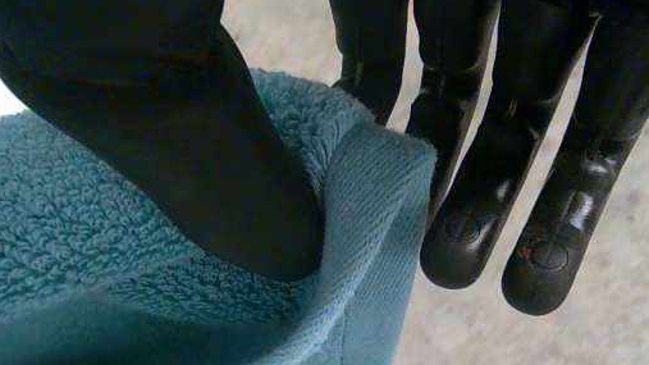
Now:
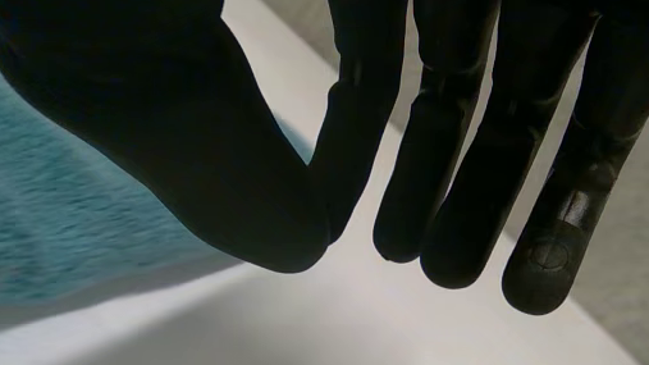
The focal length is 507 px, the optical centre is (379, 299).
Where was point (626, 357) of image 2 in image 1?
out of view
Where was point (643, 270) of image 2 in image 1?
out of view
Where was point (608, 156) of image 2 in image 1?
on the gripper
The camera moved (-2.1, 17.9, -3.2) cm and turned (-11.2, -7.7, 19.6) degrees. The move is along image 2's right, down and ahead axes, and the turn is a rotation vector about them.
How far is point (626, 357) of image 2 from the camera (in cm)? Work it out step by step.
In image 1: out of view, so can't triangulate
Estimated depth ≈ 63.8 cm
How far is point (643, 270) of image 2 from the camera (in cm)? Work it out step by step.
In image 1: out of view, so can't triangulate
Estimated depth ≈ 61.8 cm
